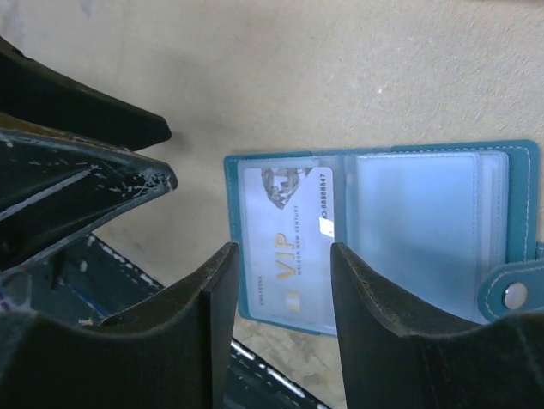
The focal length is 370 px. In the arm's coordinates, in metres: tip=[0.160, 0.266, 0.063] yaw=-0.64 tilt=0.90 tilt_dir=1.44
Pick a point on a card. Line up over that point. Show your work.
Card: at (283, 259)
Spot straight below the gripper: (335, 230)
Offset right in the picture ≈ -0.033 m
Offset up in the picture ≈ -0.019 m
Picture right, in the arm's axes = (cos(yaw), sin(yaw)) = (cos(-0.64), sin(-0.64)) = (0.802, -0.597)
Picture up, in the arm's axes = (-sin(yaw), cos(yaw)) = (0.597, 0.802)
Move = offset right × picture right + offset up × picture up = -0.033 × (0.802, -0.597) + (-0.019) × (0.597, 0.802) = (-0.038, 0.004) m
New position = tip + move = (0.160, 0.266) + (-0.038, 0.004) = (0.122, 0.270) m
Length of the move = √((-0.038)² + 0.004²) = 0.038 m
Lined up before moving (within 0.02 m)? 0.038 ≥ 0.02, so no
